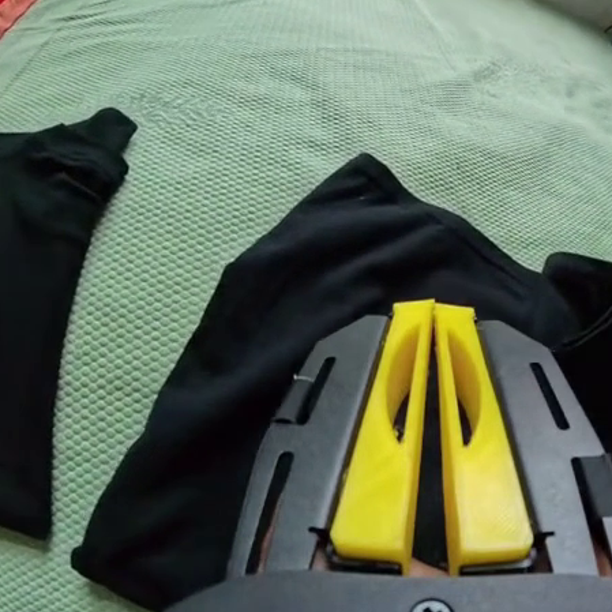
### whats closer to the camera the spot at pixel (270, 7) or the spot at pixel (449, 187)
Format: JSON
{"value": "spot at pixel (449, 187)"}

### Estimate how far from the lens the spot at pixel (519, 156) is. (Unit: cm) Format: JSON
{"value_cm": 45.7}

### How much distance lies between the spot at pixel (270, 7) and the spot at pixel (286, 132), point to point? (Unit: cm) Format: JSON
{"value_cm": 33.2}

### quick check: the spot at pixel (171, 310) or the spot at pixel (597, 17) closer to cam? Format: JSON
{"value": "spot at pixel (171, 310)"}

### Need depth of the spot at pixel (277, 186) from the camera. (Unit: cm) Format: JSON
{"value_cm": 37.0}

